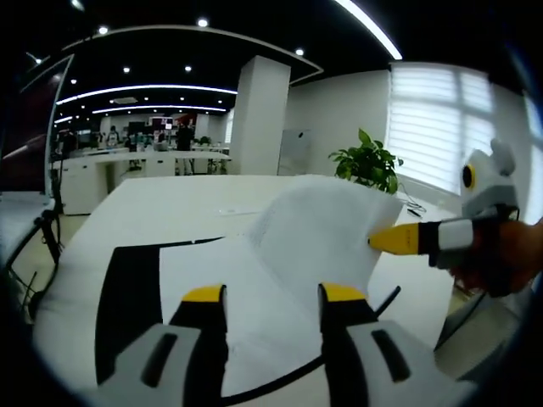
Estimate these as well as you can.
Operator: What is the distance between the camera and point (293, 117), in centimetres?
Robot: 375.5 centimetres
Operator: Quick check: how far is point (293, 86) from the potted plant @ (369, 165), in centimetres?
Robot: 400.1 centimetres
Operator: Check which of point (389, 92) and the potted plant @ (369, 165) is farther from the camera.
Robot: point (389, 92)
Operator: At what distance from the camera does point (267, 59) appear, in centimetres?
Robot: 235.9 centimetres
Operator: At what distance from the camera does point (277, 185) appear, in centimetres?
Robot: 97.4 centimetres
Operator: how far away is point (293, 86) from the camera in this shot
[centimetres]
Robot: 373.6 centimetres
